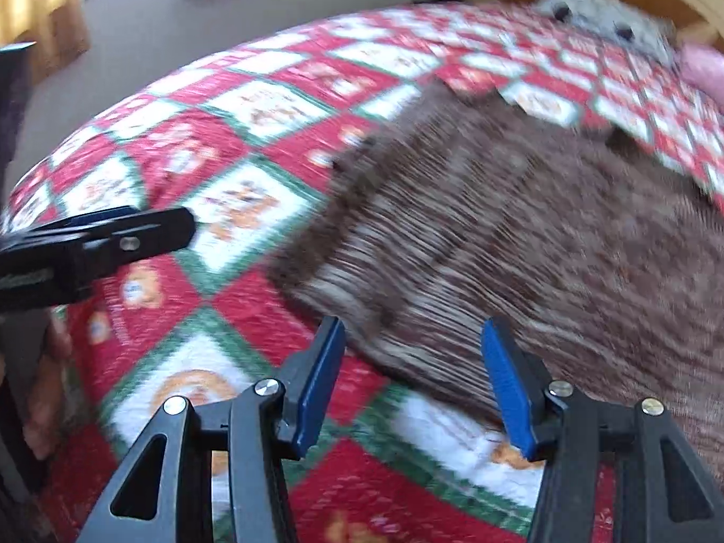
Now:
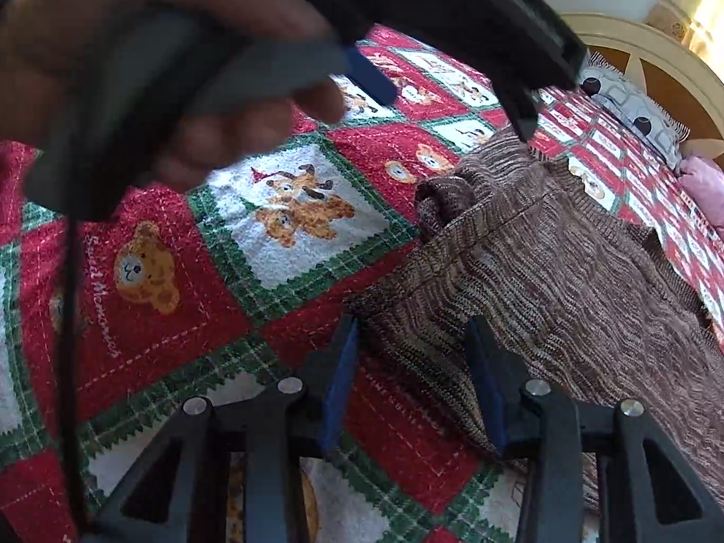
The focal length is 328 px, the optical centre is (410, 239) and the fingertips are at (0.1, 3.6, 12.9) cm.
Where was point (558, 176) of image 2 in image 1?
[484, 106]
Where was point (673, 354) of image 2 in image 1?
[653, 246]
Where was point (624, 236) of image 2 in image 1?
[575, 140]
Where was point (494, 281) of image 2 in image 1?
[390, 218]
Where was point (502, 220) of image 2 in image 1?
[399, 164]
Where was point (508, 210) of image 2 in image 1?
[405, 153]
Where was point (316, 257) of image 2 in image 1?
[247, 242]
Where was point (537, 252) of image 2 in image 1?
[441, 180]
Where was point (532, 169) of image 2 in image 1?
[444, 109]
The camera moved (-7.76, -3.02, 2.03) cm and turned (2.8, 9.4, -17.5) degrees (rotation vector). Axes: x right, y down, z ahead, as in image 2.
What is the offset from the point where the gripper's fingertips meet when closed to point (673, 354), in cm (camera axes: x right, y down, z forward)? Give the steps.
Same point in image 1: (653, 246)
Lens distortion: too large to triangulate
Depth: about 17.6 cm
Right of the camera: about 19.9 cm
Down from the camera: about 8.7 cm
Offset = (right, down, depth) - fingertips = (19.9, 8.7, 17.6) - (0.1, 3.6, 12.9) = (19.8, 5.1, 4.7) cm
Would the fingertips close on that exact spot? no
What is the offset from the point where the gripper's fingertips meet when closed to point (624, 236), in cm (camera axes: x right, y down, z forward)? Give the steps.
Same point in image 1: (575, 140)
Lens distortion: too large to triangulate
Depth: about 25.2 cm
Right of the camera: about 19.5 cm
Down from the camera: about -0.3 cm
Offset = (right, down, depth) - fingertips = (19.5, -0.3, 25.2) - (0.1, 3.6, 12.9) = (19.4, -3.9, 12.3) cm
Would the fingertips close on that exact spot? no
